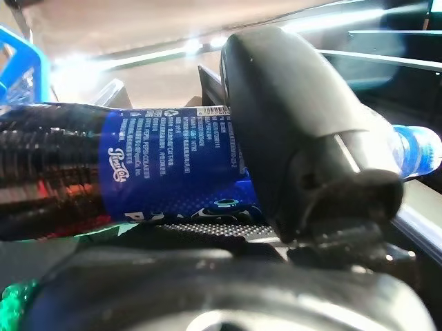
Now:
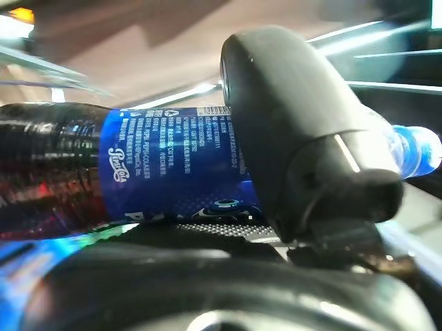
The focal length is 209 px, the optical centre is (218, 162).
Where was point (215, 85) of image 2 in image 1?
[206, 46]
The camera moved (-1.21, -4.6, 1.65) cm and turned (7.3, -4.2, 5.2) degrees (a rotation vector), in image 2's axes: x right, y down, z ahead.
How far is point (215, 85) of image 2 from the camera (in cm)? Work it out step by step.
Match in image 1: (206, 46)
Lens distortion: small
Without the rotation = (206, 46) rotated by (-7.3, 4.2, -5.2) degrees = (213, 80)
Shift in y = 80 - 85 = -5 px, too small to triangulate
Depth ≈ 129.5 cm
